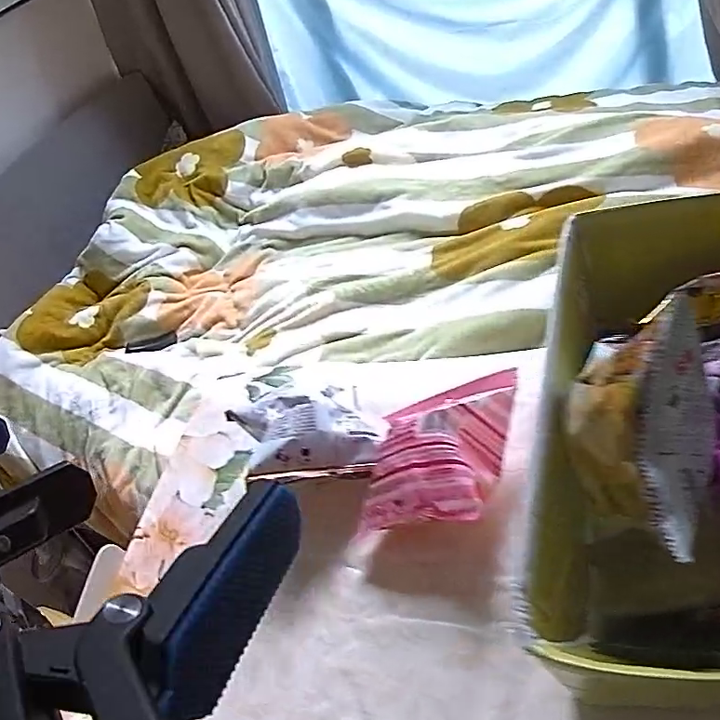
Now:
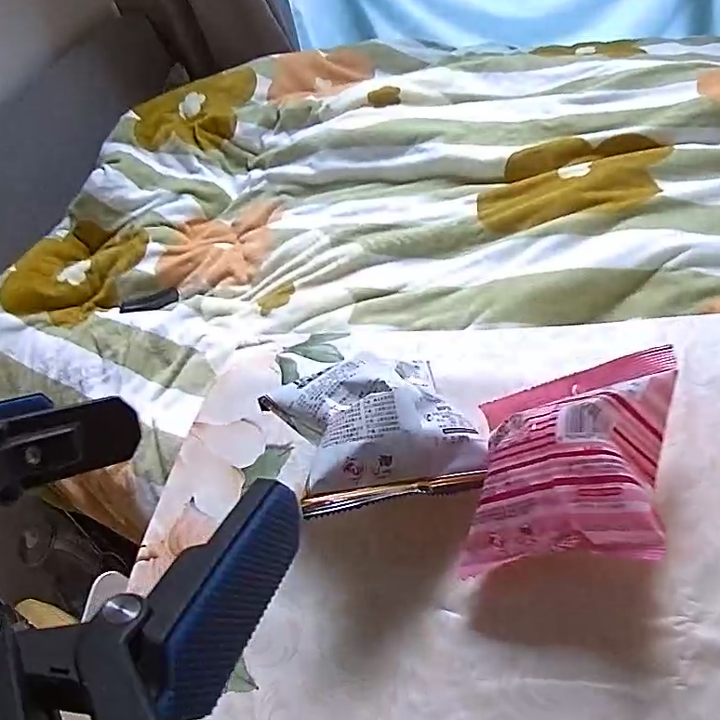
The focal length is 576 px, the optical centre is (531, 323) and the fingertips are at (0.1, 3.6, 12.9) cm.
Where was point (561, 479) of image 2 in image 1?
[417, 463]
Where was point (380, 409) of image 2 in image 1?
[303, 416]
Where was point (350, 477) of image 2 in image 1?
[280, 463]
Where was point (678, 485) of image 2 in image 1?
[524, 475]
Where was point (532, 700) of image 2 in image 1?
[404, 634]
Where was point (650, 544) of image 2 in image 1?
[472, 509]
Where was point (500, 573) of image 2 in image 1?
[388, 537]
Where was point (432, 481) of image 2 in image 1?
[340, 468]
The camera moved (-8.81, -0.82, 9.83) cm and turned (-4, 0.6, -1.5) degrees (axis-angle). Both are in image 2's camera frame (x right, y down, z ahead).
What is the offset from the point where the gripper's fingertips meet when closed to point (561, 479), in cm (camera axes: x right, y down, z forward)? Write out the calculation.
Same point in image 1: (417, 463)
Lens distortion: small
Without the rotation = (417, 463) rotated by (4, -0.6, 1.5) degrees = (409, 418)
Disparity in x = 409 - 561 = -152 px
Pixels from centre = 409 - 531 = -122 px
Depth = (focal length * move right - pixels from centre * move ahead) / disparity = (576 * (-8.81) - (-122) * 9.83) / (-152) = (-5074.56 - (-1199.26)) / (-152) = -3875.3 / (-152) = 25.5 cm
Right of the camera: about 1.4 cm
Down from the camera: about 7.1 cm
From the fingertips = (right, down, depth) - fingertips = (1.4, 7.1, 25.5) - (0.1, 3.6, 12.9) = (1.3, 3.5, 12.6) cm
Would the fingertips close on that exact spot? no
